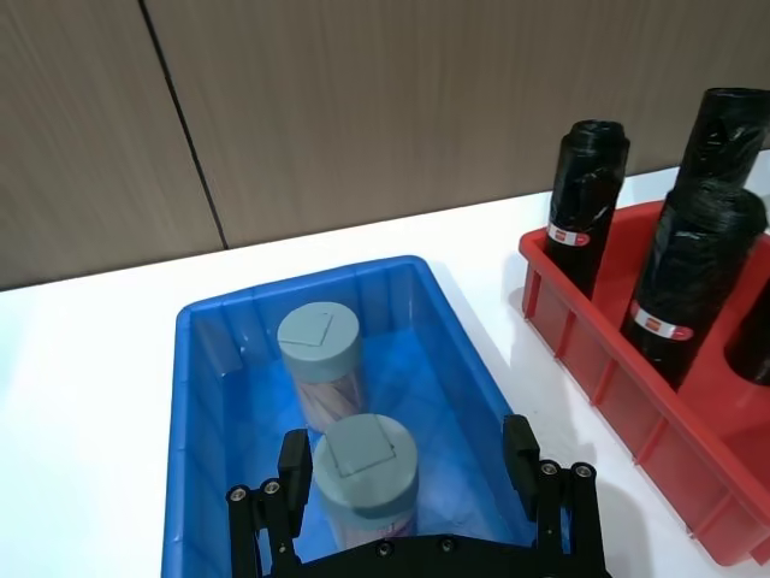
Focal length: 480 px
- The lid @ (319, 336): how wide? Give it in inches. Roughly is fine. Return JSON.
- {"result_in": 2}
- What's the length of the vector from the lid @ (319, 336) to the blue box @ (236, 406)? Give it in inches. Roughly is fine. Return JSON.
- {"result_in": 4}
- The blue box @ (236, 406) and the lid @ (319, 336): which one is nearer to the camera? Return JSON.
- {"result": "lid"}
